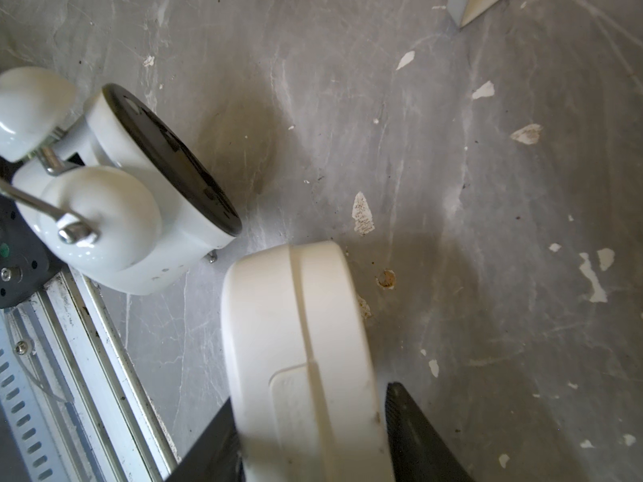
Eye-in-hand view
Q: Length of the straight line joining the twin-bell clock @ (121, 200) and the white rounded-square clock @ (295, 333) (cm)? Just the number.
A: 6.7
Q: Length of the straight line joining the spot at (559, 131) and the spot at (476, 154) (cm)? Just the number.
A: 3.7
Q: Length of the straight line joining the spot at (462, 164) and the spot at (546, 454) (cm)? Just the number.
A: 14.4
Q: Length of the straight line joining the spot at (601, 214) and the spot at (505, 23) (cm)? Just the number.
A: 9.9
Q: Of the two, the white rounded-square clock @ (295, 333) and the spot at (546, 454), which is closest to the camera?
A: white rounded-square clock @ (295, 333)
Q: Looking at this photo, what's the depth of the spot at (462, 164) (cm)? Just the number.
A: 14.4
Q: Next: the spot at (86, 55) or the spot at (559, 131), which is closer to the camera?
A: spot at (559, 131)
